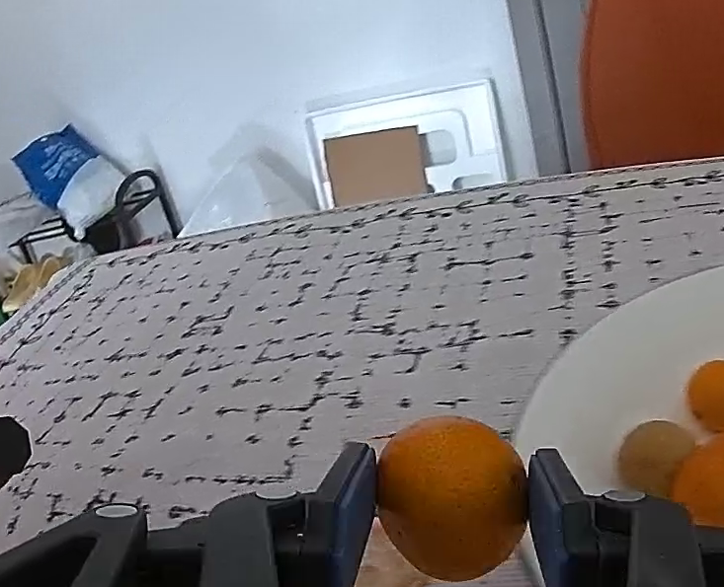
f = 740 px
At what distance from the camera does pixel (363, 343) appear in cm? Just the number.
36.0
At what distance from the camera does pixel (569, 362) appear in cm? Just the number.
24.3
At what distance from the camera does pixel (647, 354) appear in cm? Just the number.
24.9
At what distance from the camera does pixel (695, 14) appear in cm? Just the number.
61.8
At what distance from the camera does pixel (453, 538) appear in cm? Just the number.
12.2
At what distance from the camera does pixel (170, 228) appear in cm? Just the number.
203.5
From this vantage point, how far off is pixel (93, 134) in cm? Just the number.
199.3
